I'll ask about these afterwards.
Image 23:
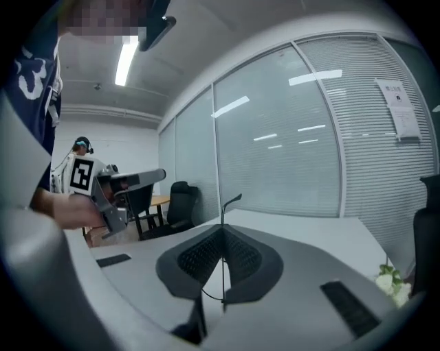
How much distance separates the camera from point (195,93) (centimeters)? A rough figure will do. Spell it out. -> one hundred forty-one centimetres
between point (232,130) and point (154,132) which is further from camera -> point (154,132)
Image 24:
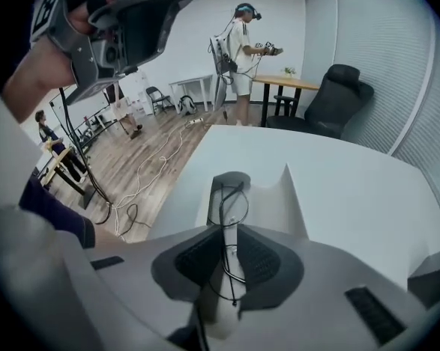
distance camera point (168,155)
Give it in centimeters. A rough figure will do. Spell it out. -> one hundred thirty-one centimetres
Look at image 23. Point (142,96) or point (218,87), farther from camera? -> point (142,96)
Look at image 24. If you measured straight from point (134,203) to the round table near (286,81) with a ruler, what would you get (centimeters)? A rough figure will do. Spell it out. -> two hundred five centimetres
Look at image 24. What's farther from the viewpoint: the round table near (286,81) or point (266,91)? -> point (266,91)
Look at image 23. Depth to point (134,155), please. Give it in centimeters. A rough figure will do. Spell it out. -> two hundred twenty-two centimetres
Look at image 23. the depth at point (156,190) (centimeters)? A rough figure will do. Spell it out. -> two hundred fifty-nine centimetres
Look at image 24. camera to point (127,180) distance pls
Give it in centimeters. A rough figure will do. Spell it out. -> one hundred thirteen centimetres
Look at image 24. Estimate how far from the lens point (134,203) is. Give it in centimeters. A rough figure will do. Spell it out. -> ninety-three centimetres
